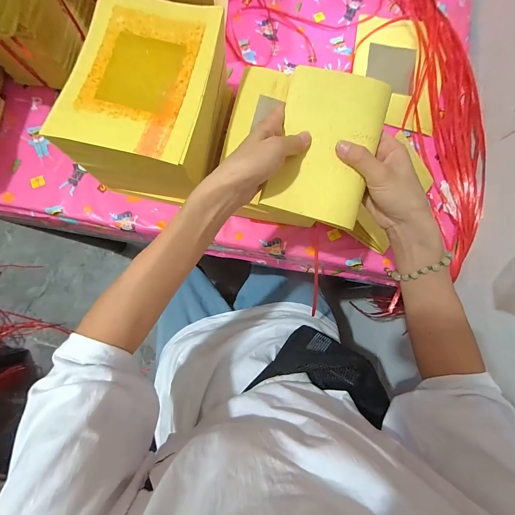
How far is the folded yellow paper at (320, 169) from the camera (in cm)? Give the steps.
Opposite edges: (345, 72), (308, 218)
Real size ~ 16.1 cm
Size in pixels = sqrt((345 - 308)**2 + (218 - 72)**2) = 151 px
Focal length ~ 260 px
Distance = focal length * real size / size in pixels = 260 * 16.1 / 151 = 27.7 cm
